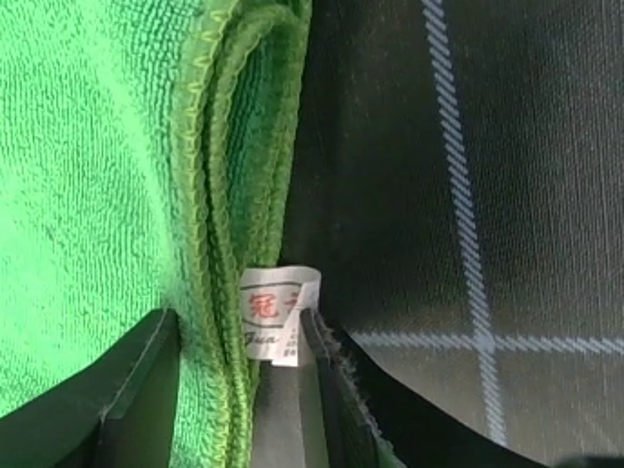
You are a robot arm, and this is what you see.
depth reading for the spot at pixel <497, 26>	0.11 meters
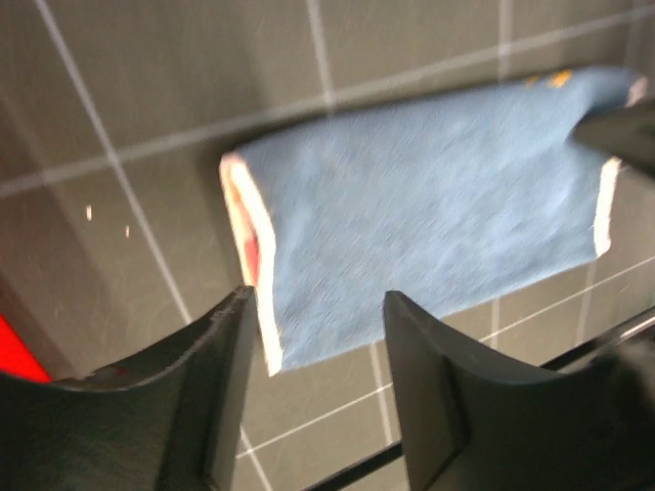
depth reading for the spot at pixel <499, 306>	0.32 meters
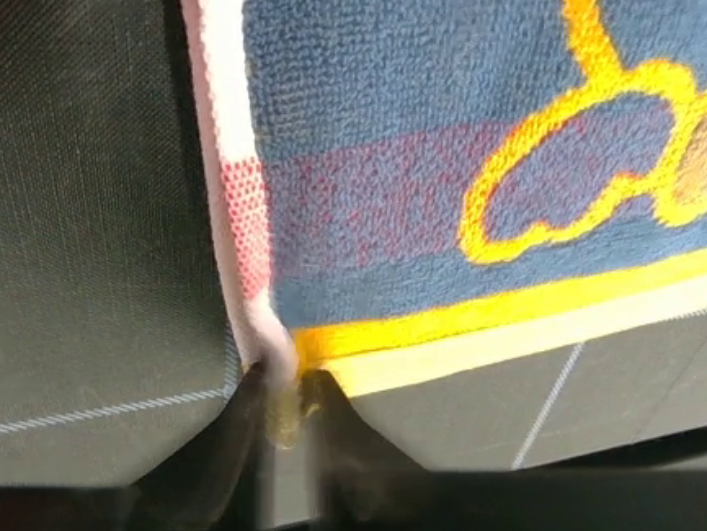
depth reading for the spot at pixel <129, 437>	0.15 meters
